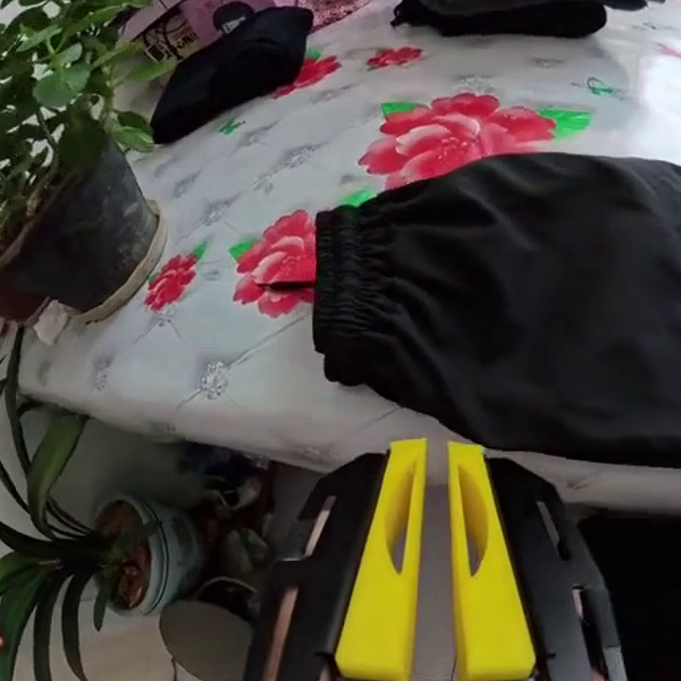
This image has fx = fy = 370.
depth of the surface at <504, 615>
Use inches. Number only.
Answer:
2.0
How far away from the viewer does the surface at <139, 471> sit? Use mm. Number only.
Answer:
853
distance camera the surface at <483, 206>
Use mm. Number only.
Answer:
272
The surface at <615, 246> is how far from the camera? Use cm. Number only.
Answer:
22.3
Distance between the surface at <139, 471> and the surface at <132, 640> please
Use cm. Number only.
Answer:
104.9
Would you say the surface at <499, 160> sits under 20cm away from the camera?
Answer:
No
